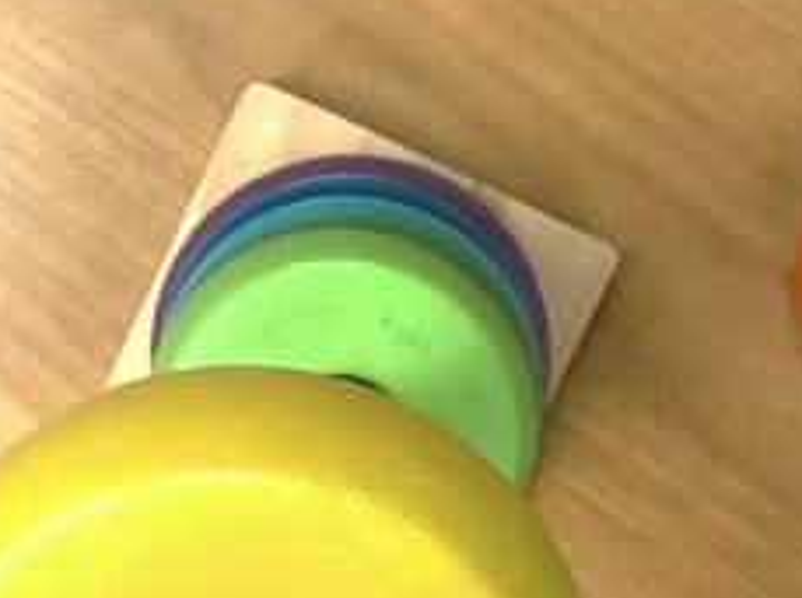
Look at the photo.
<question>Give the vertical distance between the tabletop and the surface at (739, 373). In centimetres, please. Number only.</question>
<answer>0.0</answer>
